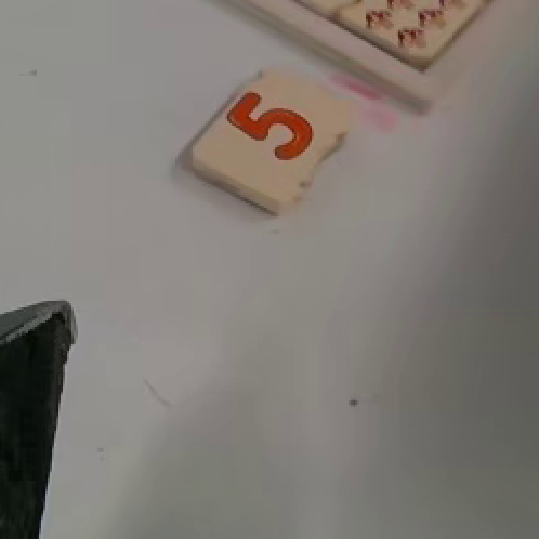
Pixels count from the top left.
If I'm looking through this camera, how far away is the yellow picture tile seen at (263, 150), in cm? 19.9
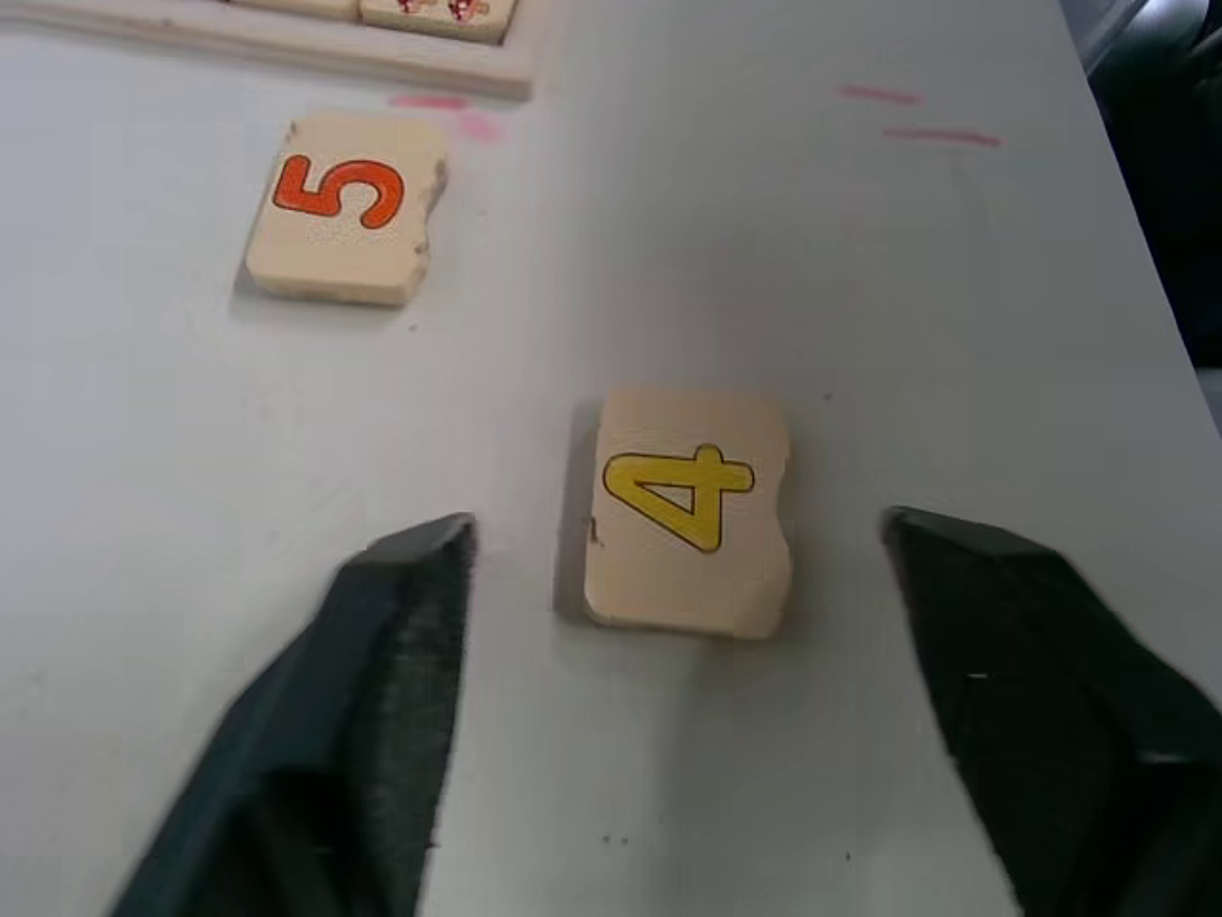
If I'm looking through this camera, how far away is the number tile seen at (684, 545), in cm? 10.4
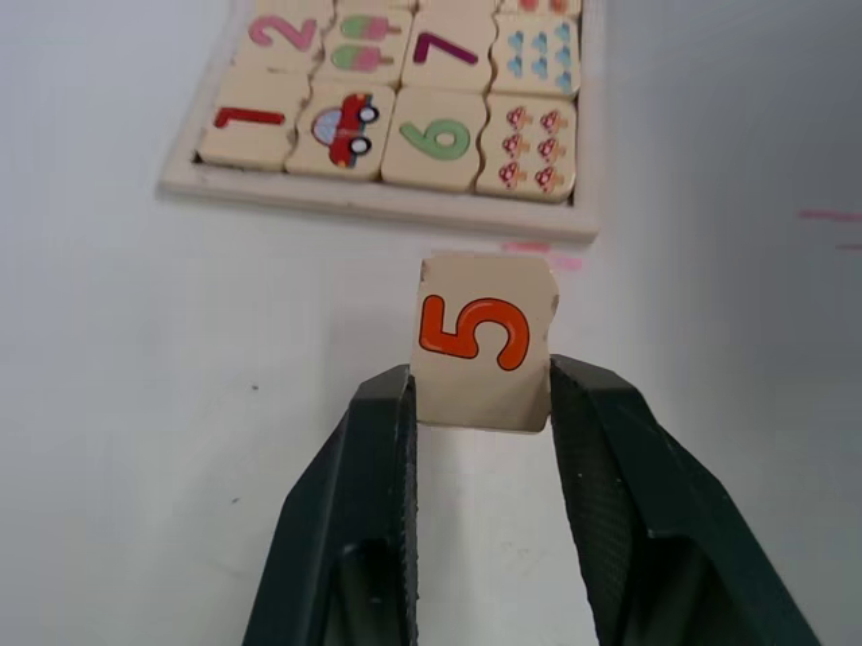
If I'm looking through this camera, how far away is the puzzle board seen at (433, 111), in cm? 16.1
